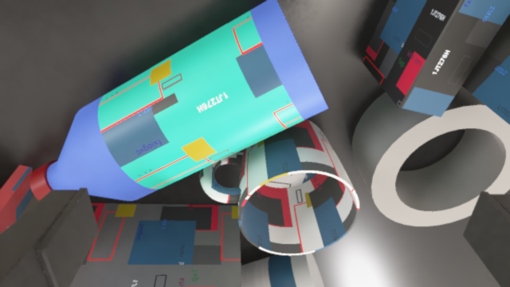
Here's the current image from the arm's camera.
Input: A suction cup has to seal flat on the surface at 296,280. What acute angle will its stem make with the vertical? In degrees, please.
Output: 66
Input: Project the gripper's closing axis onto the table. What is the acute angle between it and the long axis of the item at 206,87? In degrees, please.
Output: 29
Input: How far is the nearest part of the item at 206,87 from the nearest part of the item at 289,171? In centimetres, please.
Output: 0.4
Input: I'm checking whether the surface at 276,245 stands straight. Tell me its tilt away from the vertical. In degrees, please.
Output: 1
